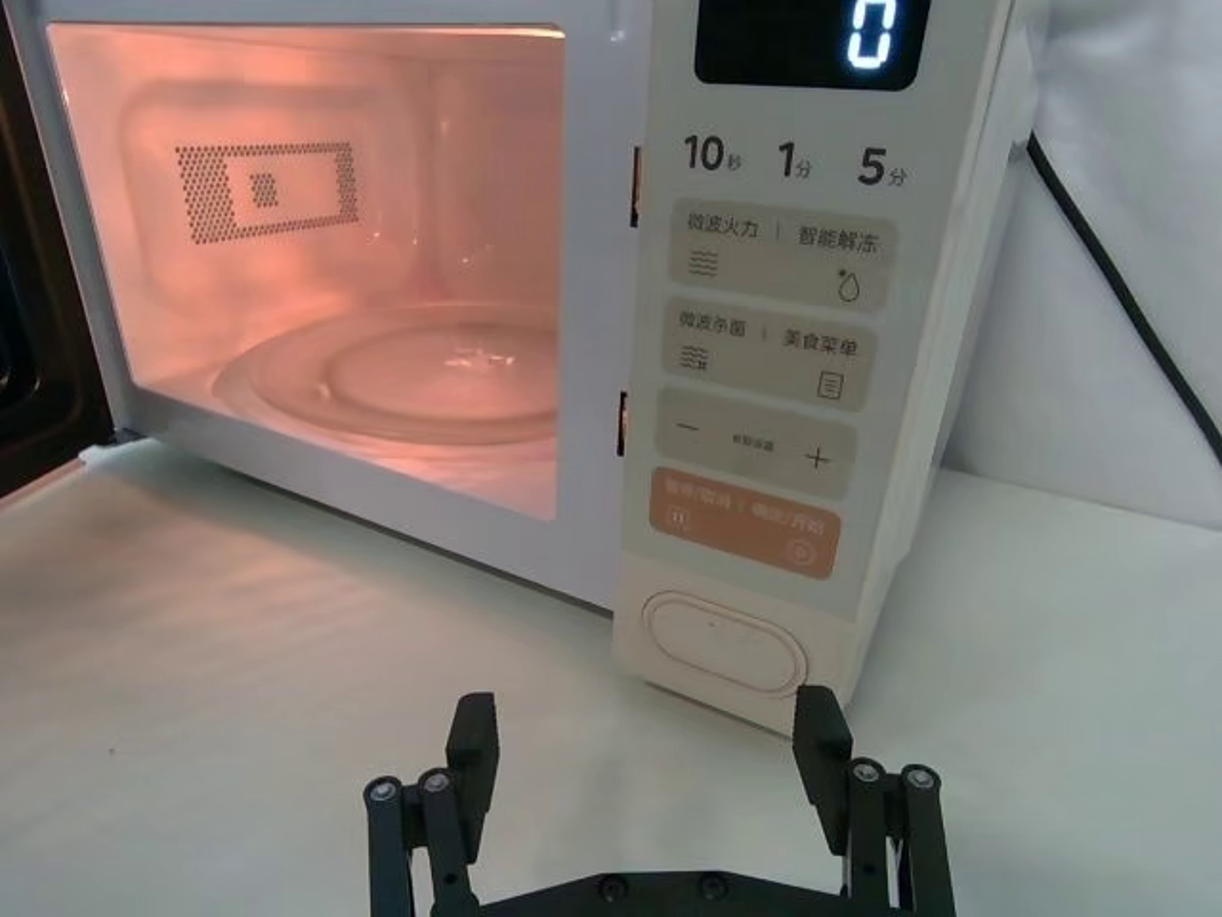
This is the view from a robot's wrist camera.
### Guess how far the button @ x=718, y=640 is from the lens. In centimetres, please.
24.9cm.

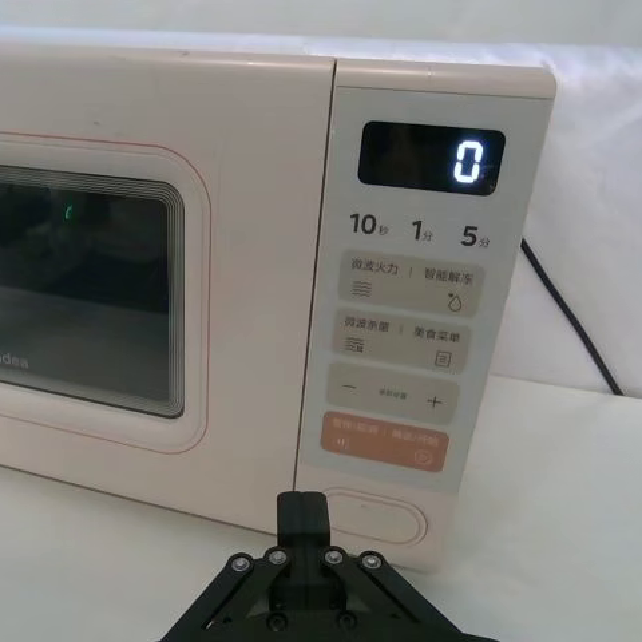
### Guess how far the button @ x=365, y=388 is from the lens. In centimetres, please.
24.5cm.

